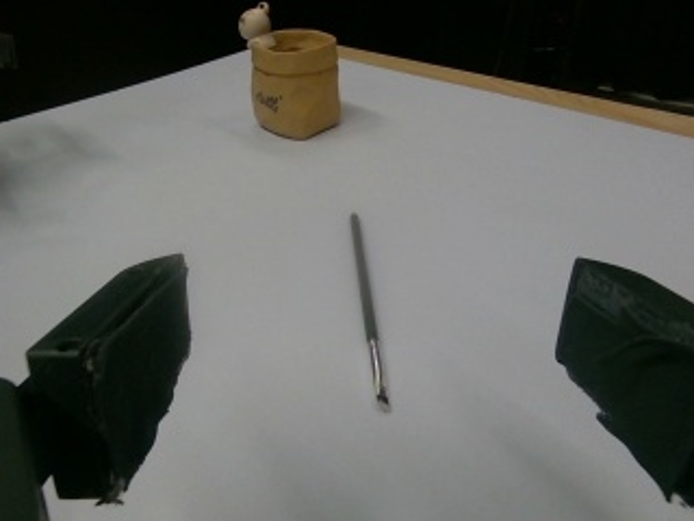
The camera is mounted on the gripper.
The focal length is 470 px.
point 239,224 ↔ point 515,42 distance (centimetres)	147
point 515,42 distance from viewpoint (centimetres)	150
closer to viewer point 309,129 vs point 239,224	point 239,224
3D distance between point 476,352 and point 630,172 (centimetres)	22
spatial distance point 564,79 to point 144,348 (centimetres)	176
